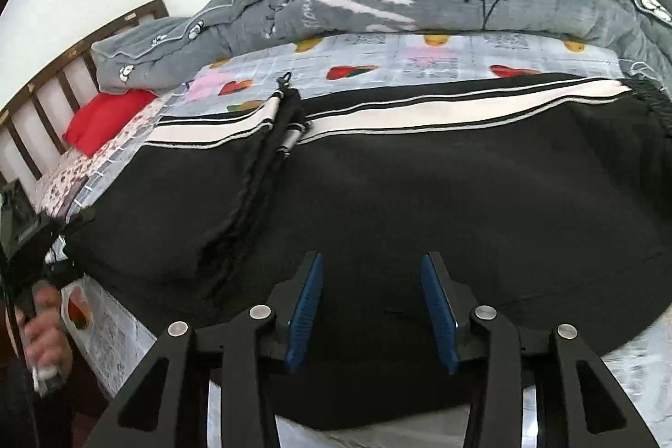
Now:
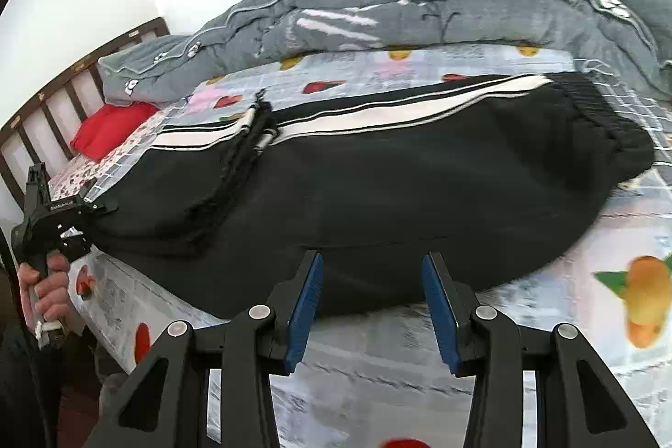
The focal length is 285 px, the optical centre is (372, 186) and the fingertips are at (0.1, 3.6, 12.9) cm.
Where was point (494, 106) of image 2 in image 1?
[578, 113]
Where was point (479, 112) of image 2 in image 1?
[561, 118]
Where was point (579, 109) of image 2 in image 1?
[665, 128]
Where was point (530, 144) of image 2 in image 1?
[620, 162]
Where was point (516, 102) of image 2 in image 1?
[599, 111]
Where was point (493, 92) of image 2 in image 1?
[571, 95]
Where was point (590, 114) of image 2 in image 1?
out of view
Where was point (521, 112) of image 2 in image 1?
[607, 123]
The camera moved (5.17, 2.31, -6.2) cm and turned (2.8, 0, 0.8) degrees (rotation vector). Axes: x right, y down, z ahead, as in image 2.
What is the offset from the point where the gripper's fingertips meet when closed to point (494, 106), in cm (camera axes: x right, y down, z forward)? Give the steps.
Same point in image 1: (578, 113)
Lens distortion: too large to triangulate
Depth ≈ 25.0 cm
Right of the camera ≈ 11.9 cm
Down from the camera ≈ -7.8 cm
Offset = (right, down, depth) - fingertips = (11.9, -7.8, 25.0) - (0.1, 3.6, 12.9) = (11.8, -11.4, 12.1) cm
Between the fingers? no
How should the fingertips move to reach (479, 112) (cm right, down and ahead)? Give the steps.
Same point in image 1: (561, 118)
Lens distortion: too large to triangulate
Depth ≈ 25.7 cm
Right of the camera ≈ 10.5 cm
Down from the camera ≈ -7.2 cm
Offset = (right, down, depth) - fingertips = (10.5, -7.2, 25.7) - (0.1, 3.6, 12.9) = (10.4, -10.8, 12.8) cm
Between the fingers? no
